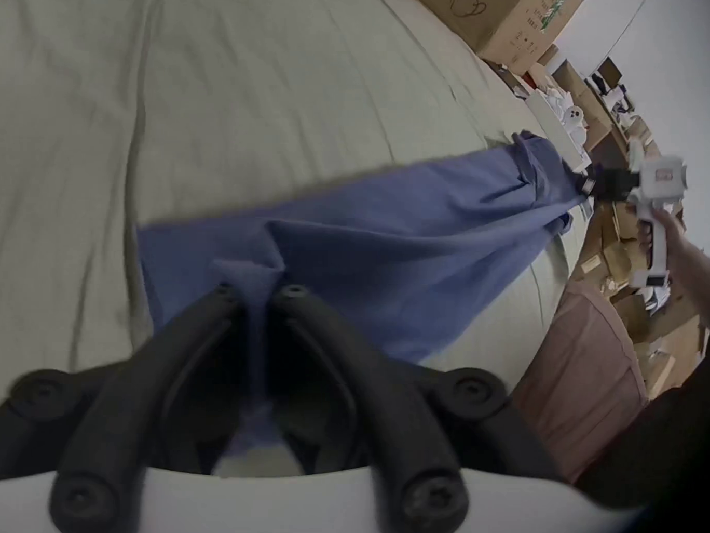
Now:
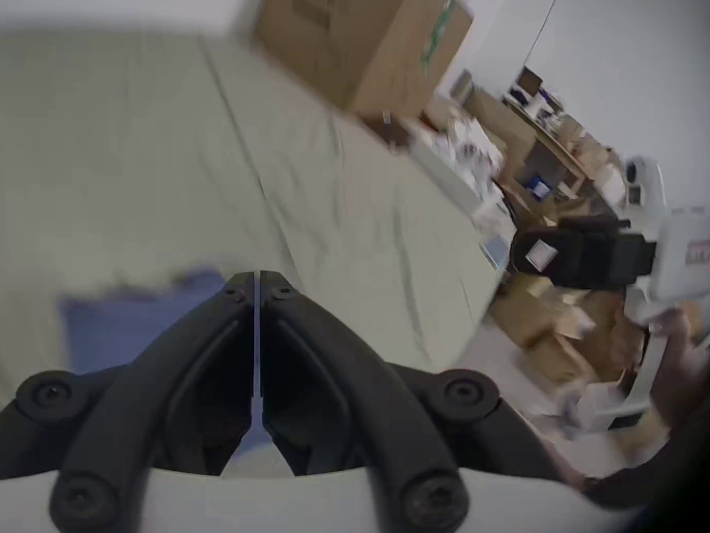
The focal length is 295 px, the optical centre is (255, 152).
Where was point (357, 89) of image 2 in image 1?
[491, 37]
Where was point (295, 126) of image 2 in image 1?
[441, 57]
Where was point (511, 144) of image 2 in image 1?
[592, 125]
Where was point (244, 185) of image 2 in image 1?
[431, 94]
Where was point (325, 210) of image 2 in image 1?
[488, 132]
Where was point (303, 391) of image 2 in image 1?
on the gripper
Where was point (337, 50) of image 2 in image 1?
out of view
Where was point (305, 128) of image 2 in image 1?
[449, 61]
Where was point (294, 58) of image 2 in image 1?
out of view
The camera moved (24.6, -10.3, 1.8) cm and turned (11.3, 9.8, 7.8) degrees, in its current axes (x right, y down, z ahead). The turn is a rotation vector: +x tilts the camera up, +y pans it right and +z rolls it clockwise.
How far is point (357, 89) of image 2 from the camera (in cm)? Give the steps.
In image 1: (491, 37)
Lens distortion: too large to triangulate
Depth by eye ≈ 80.9 cm
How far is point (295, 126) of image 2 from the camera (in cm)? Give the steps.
In image 1: (441, 57)
Lens distortion: too large to triangulate
Depth by eye ≈ 77.3 cm
